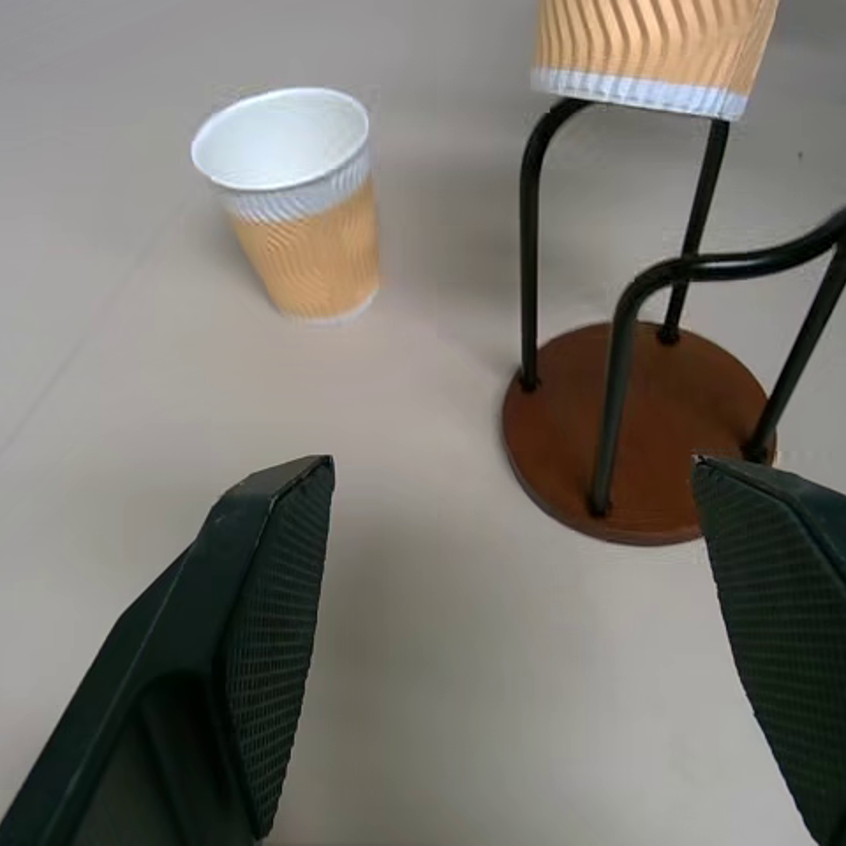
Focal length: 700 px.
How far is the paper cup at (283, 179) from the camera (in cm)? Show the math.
Actual size: about 10.1 cm
Edges: (276, 92), (296, 318)
Size in pixels = sqrt((296 - 276)^2 + (318 - 92)^2) = 227 px
Distance = focal length * actual size / size in pixels = 700 * 10.1 / 227 = 31.1 cm
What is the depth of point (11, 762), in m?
0.234
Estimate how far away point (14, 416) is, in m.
0.322
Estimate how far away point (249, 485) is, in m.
0.086
